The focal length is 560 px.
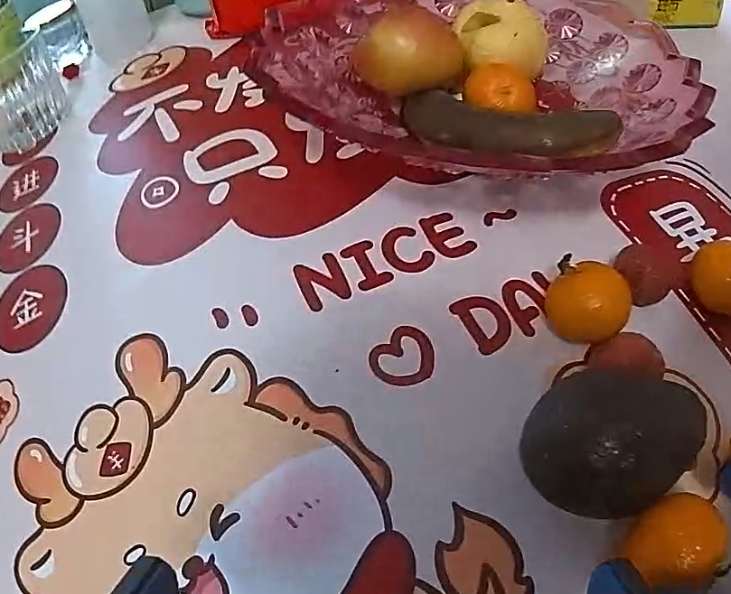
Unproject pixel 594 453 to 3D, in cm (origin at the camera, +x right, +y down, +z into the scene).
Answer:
(7.6, 4.9, 16.6)

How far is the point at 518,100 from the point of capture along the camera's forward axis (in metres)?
0.311

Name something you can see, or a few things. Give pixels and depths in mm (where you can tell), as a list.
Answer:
- dark avocado (611, 441): 167 mm
- dark banana (511, 130): 279 mm
- pink glass fruit plate (633, 74)

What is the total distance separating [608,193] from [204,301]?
0.776 ft

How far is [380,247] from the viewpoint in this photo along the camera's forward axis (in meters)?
0.286

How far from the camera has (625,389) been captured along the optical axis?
0.180 metres

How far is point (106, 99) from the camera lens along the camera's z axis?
0.420 meters

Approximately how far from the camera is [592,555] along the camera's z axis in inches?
7.33

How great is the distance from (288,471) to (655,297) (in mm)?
190

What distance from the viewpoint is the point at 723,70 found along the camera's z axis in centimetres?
42.4

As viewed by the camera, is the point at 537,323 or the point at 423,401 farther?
the point at 537,323

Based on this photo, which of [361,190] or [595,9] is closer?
[361,190]

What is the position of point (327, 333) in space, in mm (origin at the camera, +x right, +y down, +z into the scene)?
(-17, 17, 255)

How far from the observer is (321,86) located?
0.333 metres

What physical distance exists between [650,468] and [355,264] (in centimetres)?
17.0

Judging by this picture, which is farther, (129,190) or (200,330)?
(129,190)

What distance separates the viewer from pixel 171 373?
0.813 feet

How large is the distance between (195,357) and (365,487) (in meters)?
0.102
